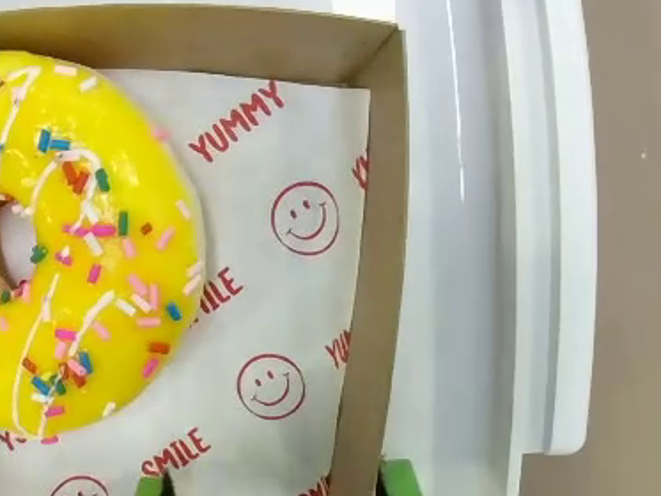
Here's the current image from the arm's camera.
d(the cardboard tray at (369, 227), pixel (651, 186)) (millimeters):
82
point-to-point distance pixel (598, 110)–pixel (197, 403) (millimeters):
132
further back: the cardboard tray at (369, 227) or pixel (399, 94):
cardboard tray at (369, 227)
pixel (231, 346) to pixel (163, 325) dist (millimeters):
32
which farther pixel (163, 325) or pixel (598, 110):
pixel (598, 110)
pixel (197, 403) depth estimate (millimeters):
163
